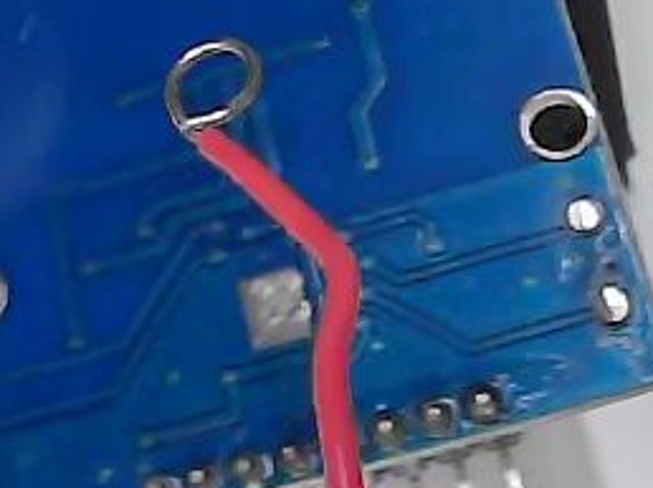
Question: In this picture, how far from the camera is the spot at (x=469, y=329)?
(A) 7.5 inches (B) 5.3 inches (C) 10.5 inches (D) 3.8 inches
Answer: A

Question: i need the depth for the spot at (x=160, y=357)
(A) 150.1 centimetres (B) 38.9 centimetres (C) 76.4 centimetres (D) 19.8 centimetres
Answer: D

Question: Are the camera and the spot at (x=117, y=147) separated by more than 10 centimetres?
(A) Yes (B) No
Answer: A

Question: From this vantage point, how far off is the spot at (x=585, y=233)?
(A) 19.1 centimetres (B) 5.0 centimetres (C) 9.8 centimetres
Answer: A

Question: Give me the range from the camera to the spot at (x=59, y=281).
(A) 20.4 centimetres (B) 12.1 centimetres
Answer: A

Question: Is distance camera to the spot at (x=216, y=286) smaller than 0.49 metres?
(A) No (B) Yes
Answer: B

